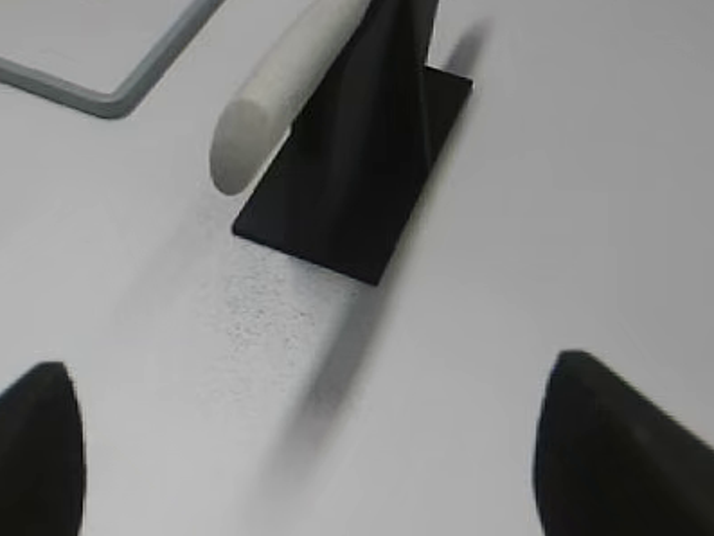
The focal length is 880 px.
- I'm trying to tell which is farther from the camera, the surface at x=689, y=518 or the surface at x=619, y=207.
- the surface at x=619, y=207
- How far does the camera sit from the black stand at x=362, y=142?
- 41.0 cm
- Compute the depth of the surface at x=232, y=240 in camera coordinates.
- 43.2 cm
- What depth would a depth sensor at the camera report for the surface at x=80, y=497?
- 11.7 cm
